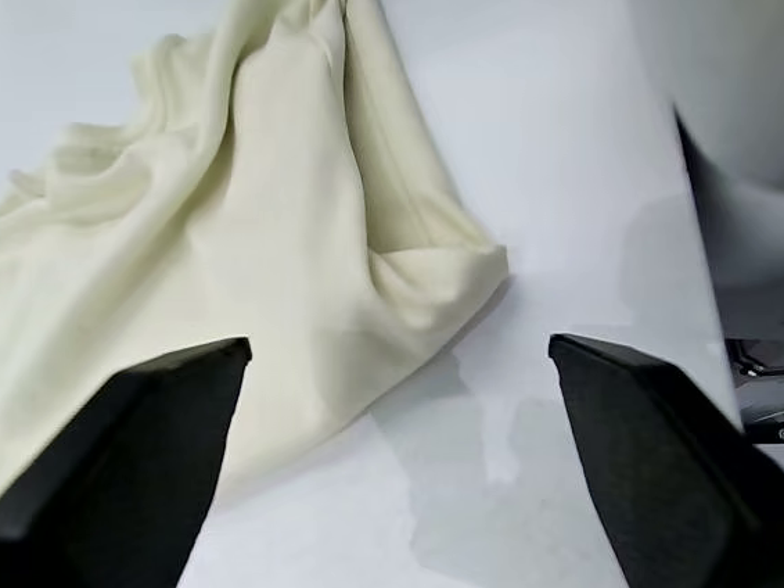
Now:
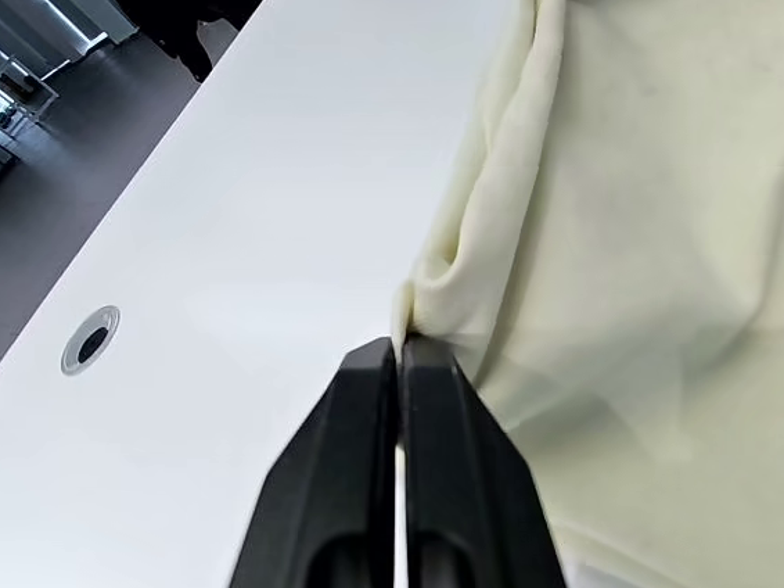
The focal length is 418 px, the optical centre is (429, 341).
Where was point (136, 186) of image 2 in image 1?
out of view
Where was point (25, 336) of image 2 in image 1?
out of view
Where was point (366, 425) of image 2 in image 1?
on the gripper
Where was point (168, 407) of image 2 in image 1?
out of view
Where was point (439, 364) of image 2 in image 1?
on the gripper
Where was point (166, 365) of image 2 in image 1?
out of view
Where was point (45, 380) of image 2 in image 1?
out of view
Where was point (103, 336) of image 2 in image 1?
out of view
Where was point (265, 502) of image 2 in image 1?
on the gripper
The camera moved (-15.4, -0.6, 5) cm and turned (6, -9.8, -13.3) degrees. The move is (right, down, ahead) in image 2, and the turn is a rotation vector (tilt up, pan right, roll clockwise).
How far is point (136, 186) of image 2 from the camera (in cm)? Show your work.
Same point in image 1: out of view, so can't triangulate
Estimated depth ≈ 46.8 cm
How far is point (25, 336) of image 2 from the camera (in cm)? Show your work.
Same point in image 1: out of view, so can't triangulate
Estimated depth ≈ 40.5 cm
